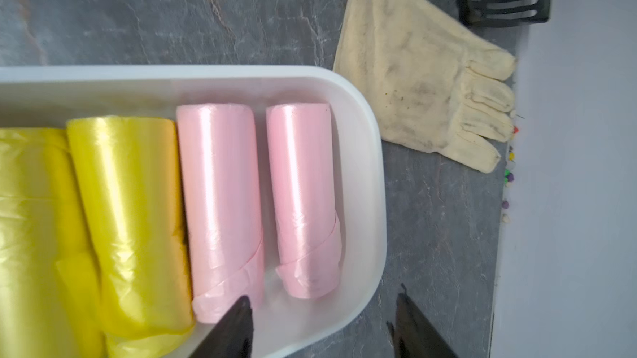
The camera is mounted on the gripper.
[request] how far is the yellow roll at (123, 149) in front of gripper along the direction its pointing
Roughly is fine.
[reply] 5 cm.
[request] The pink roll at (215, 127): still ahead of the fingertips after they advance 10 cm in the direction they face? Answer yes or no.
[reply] No.
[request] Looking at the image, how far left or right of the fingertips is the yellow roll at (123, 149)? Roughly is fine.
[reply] 10 cm to the left.
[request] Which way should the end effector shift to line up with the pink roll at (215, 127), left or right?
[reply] Left.
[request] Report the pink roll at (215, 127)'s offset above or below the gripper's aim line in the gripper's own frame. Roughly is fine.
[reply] 5 cm up.
